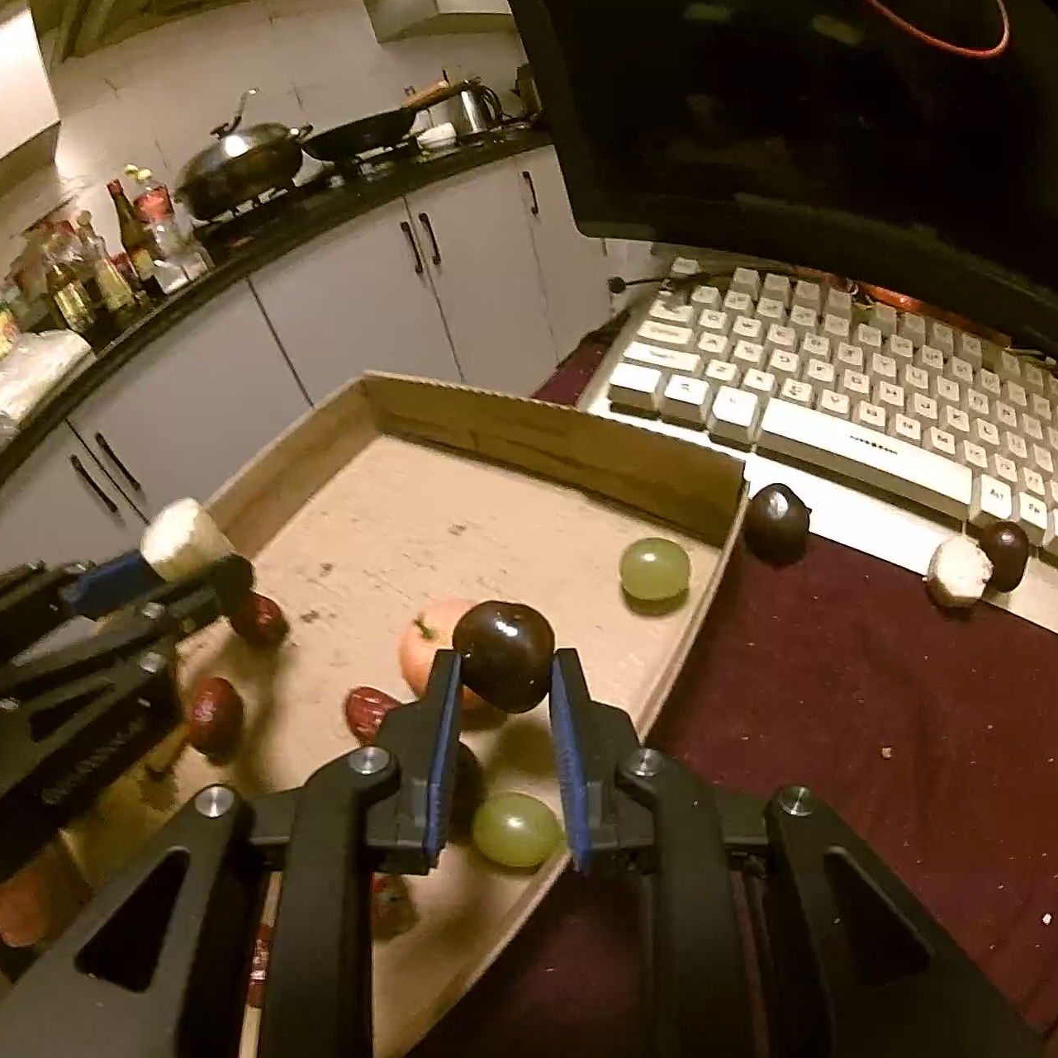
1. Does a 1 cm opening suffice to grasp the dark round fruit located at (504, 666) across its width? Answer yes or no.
No
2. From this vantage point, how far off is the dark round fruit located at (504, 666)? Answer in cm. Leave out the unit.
11.0
